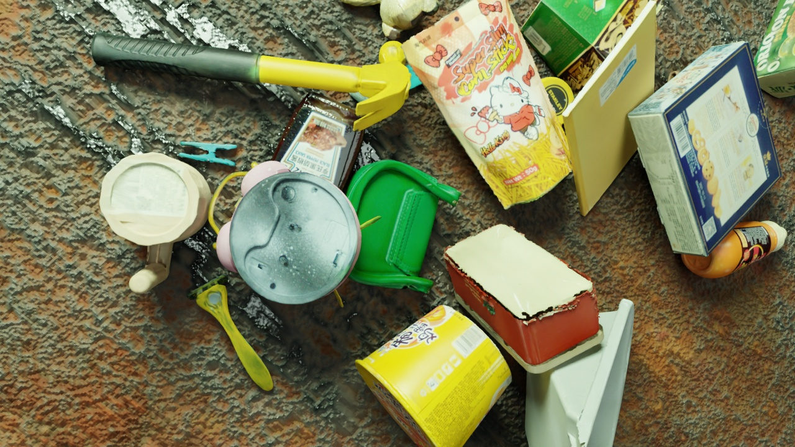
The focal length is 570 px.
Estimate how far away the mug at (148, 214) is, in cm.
52.3
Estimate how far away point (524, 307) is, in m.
0.529
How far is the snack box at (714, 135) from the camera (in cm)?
65.1
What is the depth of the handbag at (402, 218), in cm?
59.5
